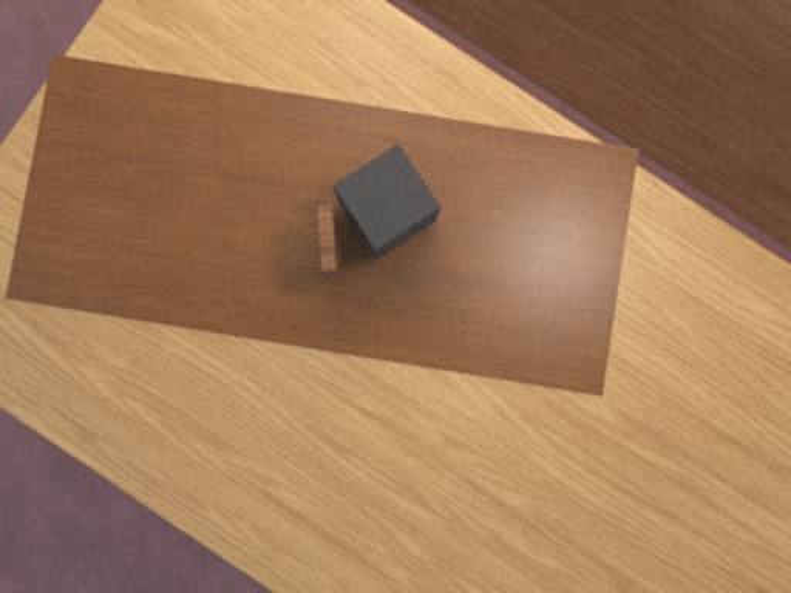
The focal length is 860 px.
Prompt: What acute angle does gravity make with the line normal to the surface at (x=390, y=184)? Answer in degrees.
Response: 0 degrees

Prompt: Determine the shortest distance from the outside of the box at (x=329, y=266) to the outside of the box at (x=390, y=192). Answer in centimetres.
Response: 1 centimeter

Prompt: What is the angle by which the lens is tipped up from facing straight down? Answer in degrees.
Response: 4 degrees

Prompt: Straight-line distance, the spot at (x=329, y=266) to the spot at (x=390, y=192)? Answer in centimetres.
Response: 10 centimeters

